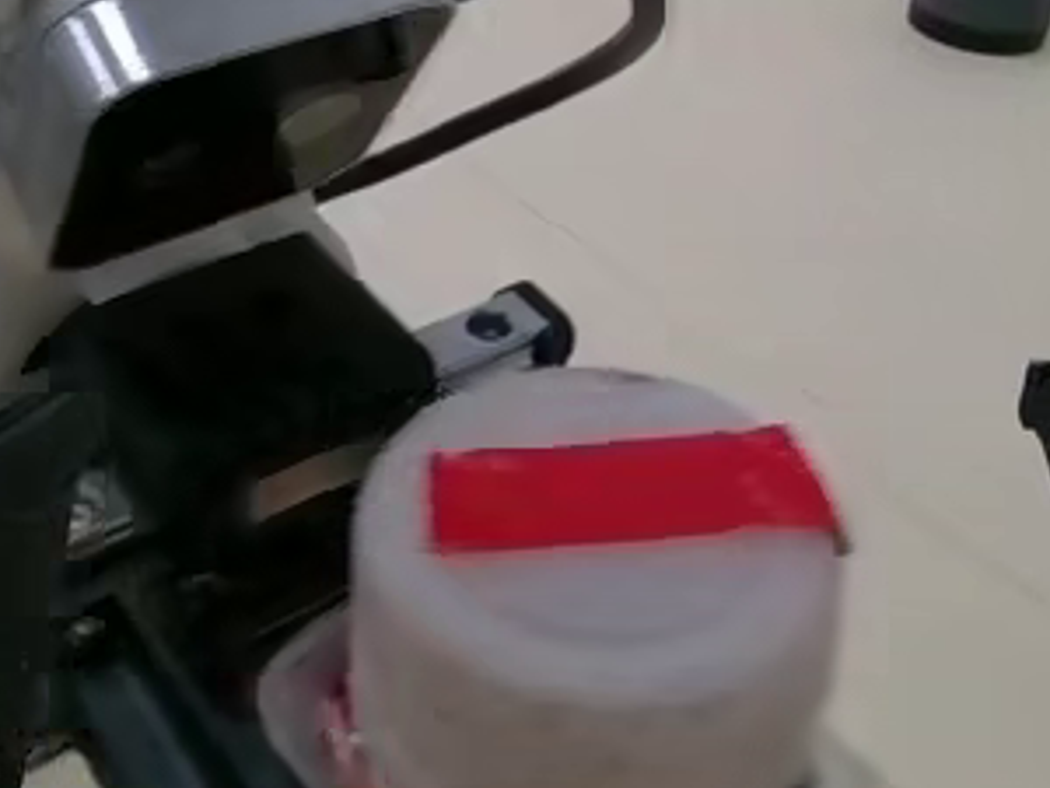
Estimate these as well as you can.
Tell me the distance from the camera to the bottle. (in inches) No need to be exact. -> ~4 in
